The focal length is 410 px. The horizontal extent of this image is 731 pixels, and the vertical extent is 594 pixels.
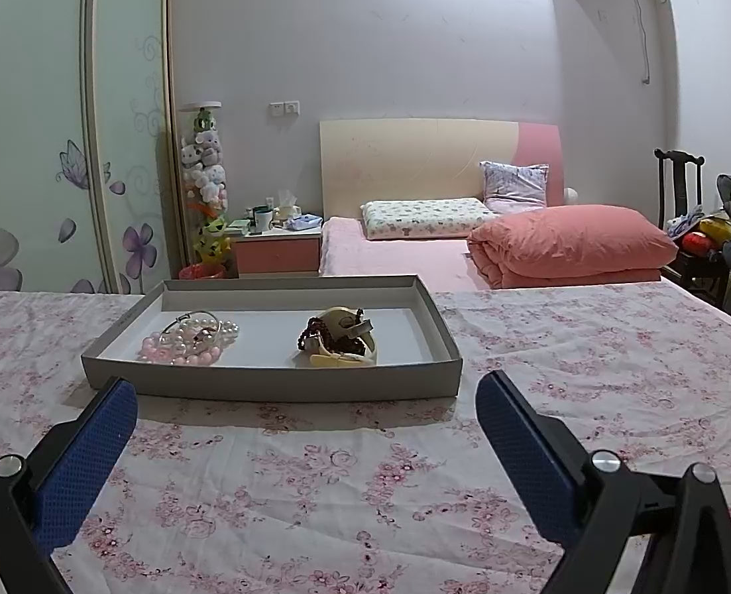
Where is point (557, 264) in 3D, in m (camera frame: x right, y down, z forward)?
(0.603, -0.089, 1.175)

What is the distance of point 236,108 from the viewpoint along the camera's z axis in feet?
6.900

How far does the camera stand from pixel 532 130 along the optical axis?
86.05 inches

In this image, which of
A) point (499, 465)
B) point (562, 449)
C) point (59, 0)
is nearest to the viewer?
point (562, 449)

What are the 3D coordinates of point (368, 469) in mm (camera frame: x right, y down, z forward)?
(5, 113, 253)

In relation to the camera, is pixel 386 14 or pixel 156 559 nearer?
pixel 156 559

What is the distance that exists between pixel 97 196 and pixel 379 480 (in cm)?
167.3

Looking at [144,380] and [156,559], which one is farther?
[144,380]

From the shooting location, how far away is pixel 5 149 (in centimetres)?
82.7

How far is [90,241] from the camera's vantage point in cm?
138.3

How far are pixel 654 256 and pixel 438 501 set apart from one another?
4.453ft

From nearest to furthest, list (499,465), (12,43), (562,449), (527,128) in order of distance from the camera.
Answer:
(562,449) < (499,465) < (12,43) < (527,128)

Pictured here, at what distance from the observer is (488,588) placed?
0.163 meters

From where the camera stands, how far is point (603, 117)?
7.318 ft

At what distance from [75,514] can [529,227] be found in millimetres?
1375

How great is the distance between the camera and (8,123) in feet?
2.683

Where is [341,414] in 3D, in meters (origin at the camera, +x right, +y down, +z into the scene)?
(-0.017, 0.090, 0.307)

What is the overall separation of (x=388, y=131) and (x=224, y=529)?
223.3 cm

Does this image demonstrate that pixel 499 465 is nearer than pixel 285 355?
Yes

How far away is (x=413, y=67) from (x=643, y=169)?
182.3 centimetres

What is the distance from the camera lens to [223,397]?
1.023 feet

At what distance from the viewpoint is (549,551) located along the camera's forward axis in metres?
0.179

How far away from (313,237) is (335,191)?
37.1 cm
